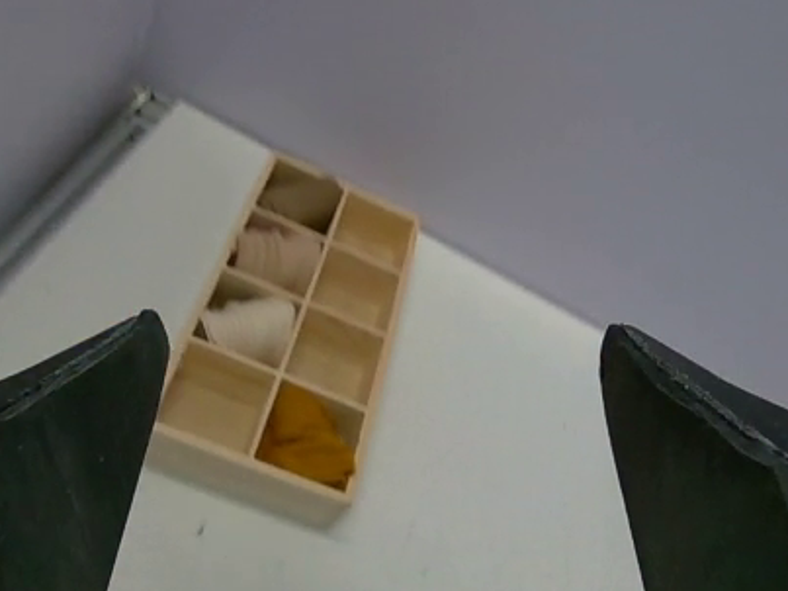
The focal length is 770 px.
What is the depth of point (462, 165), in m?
0.744
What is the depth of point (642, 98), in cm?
64.4
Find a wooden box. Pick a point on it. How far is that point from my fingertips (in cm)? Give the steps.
Where the fingertips would meet: at (381, 339), depth ≈ 14.9 cm
Wooden box: at (350, 241), depth ≈ 73.3 cm
Ahead = object depth - fingertip depth = 73.3 - 14.9 = 58.4 cm
Right of the fingertips ≈ -5.2 cm
Down from the fingertips ≈ -2.3 cm
Straight-line distance = √(ahead² + right² + down²) = √(58.4² + (-5.2)² + (-2.3)²) = 58.7 cm
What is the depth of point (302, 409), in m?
0.567
